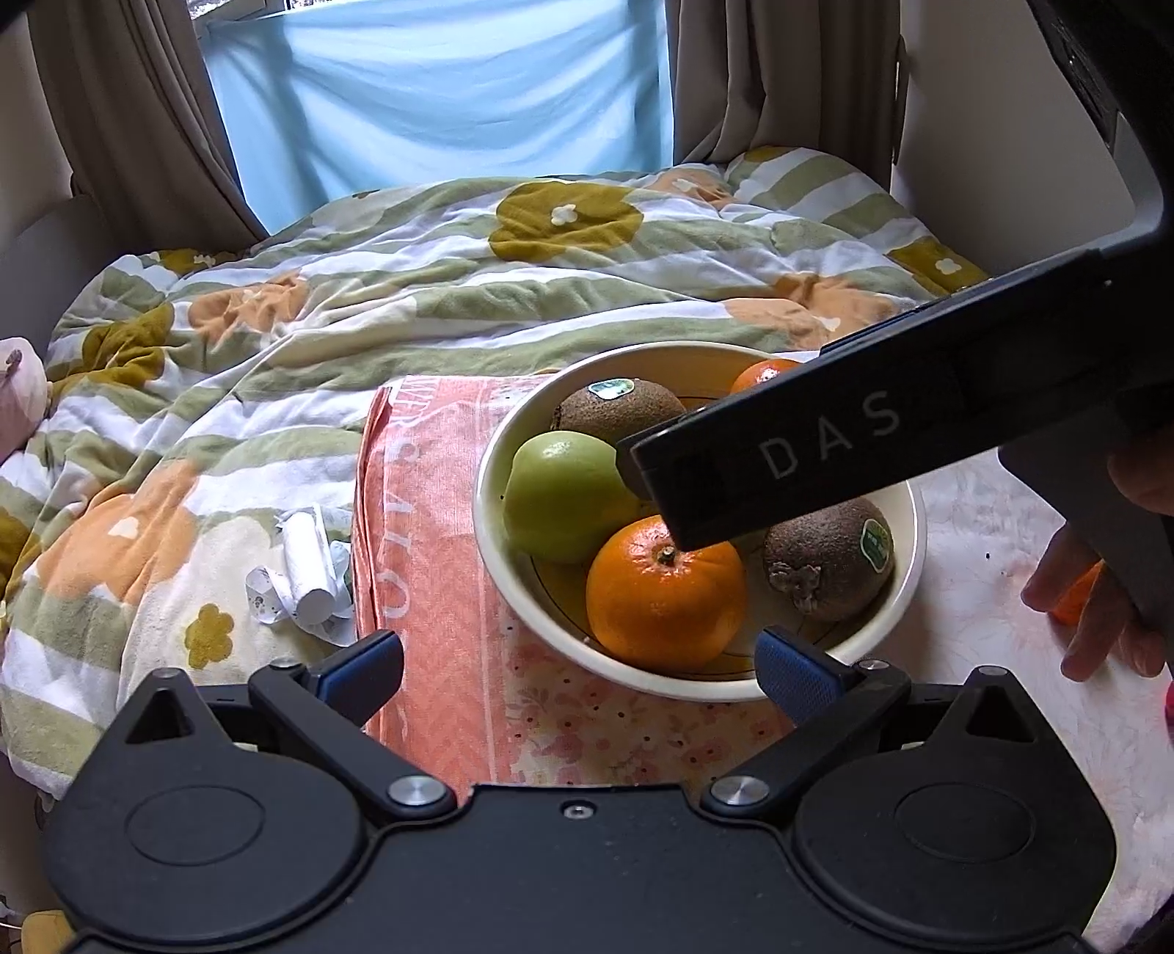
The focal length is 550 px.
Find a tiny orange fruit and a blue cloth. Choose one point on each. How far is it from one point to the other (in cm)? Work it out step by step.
Tiny orange fruit: at (662, 607), depth ≈ 17.6 cm
Blue cloth: at (360, 94), depth ≈ 100.6 cm
Offset across the image ≈ 122.8 cm
Depth offset = 100.6 - 17.6 = 83.0 cm
Straight-line distance = √(offset across the image² + depth offset²) = √(122.8² + 83.0²) = 148.2 cm
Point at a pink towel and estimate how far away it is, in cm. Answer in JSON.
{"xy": [486, 704], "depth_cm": 20.5}
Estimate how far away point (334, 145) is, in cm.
109.4
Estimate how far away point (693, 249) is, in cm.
74.5
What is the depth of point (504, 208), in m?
0.878
